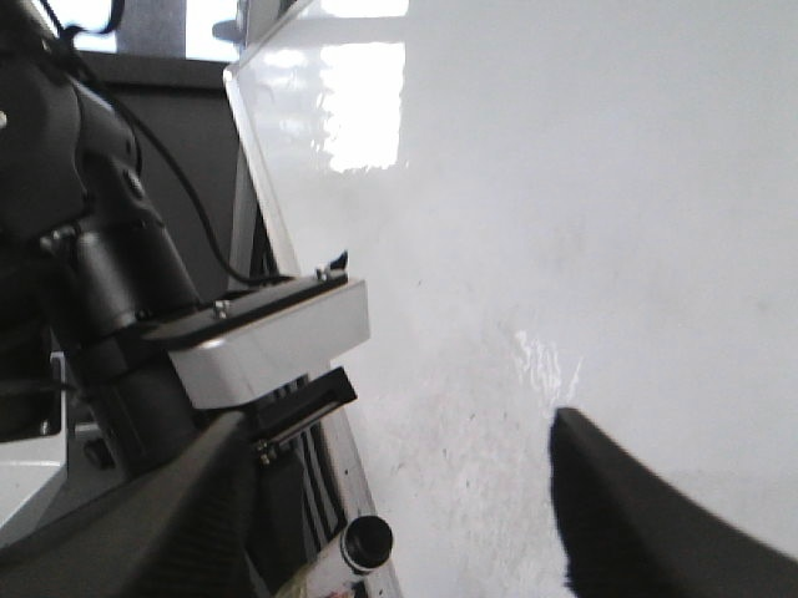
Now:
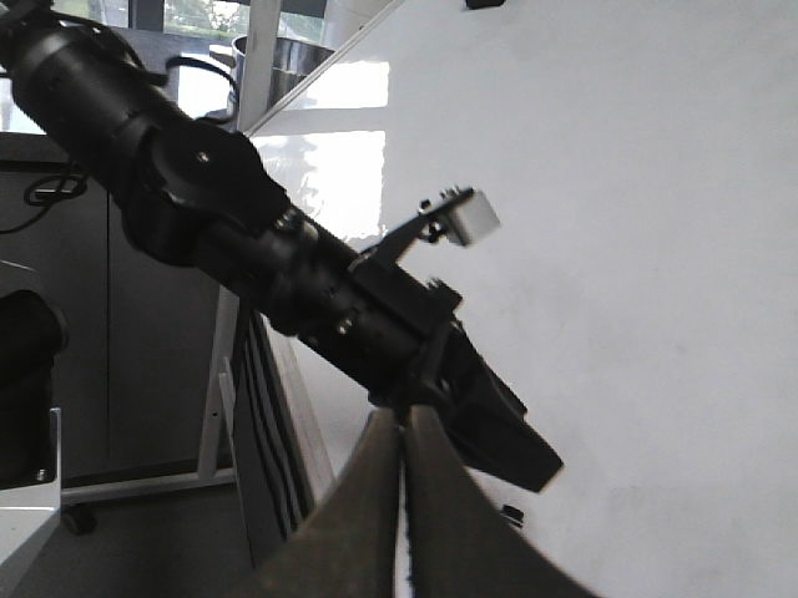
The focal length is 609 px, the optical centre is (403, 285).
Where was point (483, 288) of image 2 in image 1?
[521, 227]
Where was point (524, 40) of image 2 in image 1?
out of view
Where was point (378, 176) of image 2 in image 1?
[399, 98]
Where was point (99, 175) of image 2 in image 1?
moved
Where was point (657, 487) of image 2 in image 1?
[729, 470]
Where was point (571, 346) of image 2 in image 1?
[626, 301]
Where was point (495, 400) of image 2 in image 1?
moved
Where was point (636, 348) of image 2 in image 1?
[706, 304]
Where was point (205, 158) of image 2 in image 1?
moved
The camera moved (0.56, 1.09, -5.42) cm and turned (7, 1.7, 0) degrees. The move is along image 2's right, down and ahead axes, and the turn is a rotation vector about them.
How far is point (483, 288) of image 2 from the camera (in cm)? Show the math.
In image 1: (521, 227)
Lens distortion: small
Corrected for the turn = (521, 227) rotated by (-7, -1.7, 0) degrees = (502, 302)
Disparity in x = 502 - 483 = 19 px
Pixels from centre = 502 - 403 = 99 px
Depth = (focal length · move right - pixels from centre · move ahead) / disparity = (609 · 0.56 - 99 · (-5.42)) / 19 = (341.04 - (-536.58)) / 19 = 877.62 / 19 = 46.2 cm
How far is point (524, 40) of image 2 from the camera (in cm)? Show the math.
In image 1: out of view, so can't triangulate
Estimated depth ≈ 58.4 cm
